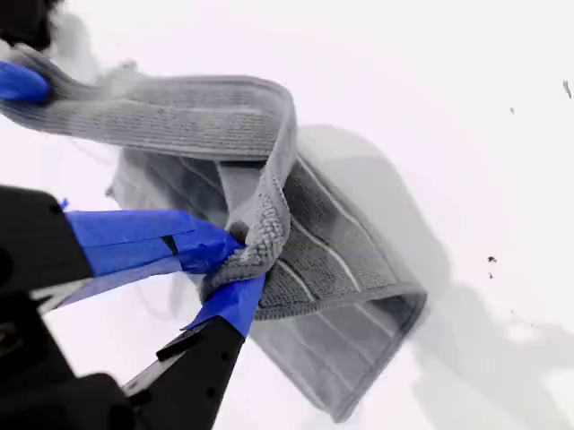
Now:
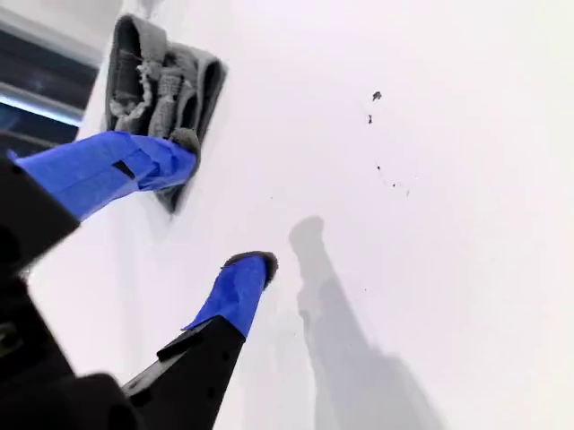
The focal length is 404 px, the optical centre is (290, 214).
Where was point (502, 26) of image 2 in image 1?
out of view
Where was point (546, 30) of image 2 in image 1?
out of view
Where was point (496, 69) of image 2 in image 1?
out of view
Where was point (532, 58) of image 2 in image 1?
out of view
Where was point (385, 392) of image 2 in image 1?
out of view
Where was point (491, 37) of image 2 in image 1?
out of view
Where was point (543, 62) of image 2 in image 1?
out of view
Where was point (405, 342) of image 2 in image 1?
out of view
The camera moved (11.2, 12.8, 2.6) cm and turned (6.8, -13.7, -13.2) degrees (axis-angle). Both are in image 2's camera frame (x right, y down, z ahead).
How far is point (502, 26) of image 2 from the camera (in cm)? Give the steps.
Same point in image 1: out of view, so can't triangulate
Estimated depth ≈ 11.6 cm
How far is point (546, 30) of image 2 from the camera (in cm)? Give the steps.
Same point in image 1: out of view, so can't triangulate
Estimated depth ≈ 10.7 cm
